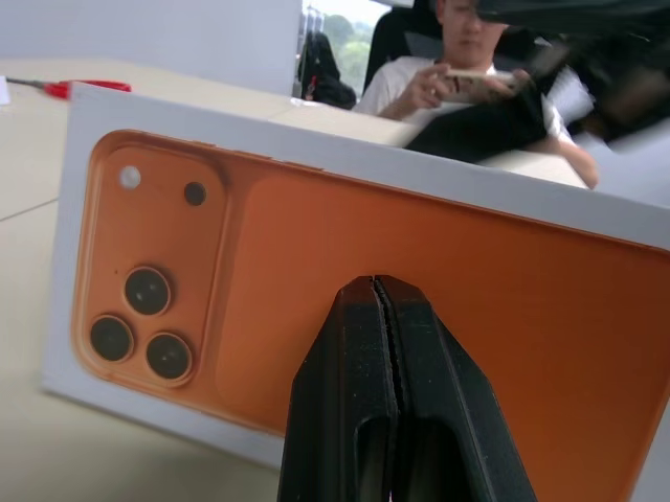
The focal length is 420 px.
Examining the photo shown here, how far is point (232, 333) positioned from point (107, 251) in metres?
0.04

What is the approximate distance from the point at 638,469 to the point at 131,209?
0.15 meters

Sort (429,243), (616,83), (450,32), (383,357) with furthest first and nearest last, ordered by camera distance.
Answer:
(450,32)
(616,83)
(429,243)
(383,357)

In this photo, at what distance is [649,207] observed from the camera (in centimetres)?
9.2

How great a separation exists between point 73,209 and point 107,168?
1.6cm

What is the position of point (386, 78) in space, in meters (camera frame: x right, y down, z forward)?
(0.120, -0.414, 0.983)

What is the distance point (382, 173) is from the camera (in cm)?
10.2

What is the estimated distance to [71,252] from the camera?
121 millimetres

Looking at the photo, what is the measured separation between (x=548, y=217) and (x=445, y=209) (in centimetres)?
2.4

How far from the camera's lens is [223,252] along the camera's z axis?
0.367 ft

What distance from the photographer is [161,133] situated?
4.43 inches

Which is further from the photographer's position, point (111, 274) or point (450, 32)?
point (450, 32)

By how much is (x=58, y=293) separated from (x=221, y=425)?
0.209ft

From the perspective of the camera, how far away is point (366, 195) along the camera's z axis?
0.10m

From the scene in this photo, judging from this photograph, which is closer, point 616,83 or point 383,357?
point 383,357

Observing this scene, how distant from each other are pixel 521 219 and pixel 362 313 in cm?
4.9

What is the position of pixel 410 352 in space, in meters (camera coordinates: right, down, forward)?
(0.012, 0.016, 0.065)

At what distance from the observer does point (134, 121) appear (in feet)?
0.37

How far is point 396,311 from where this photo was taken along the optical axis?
0.246ft

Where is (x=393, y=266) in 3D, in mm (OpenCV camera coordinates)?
(14, 4, 103)

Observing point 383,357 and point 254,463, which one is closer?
point 383,357

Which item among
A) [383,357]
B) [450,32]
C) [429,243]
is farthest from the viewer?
[450,32]

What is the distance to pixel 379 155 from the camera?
0.334 ft
